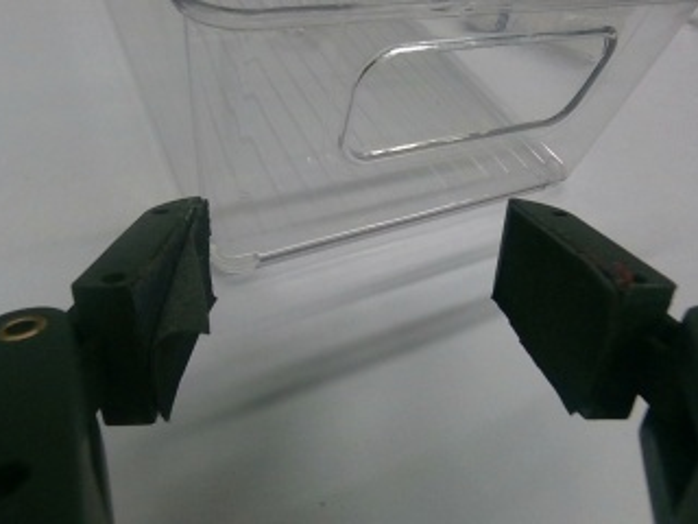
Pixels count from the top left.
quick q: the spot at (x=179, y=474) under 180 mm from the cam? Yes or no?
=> yes
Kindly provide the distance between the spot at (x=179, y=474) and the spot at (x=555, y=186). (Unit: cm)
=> about 17.4 cm
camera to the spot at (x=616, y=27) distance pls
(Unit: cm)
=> about 13.2 cm
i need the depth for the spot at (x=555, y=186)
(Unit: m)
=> about 0.199 m
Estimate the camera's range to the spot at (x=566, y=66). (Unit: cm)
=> about 26.5 cm
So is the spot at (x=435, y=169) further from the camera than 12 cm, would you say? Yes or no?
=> yes
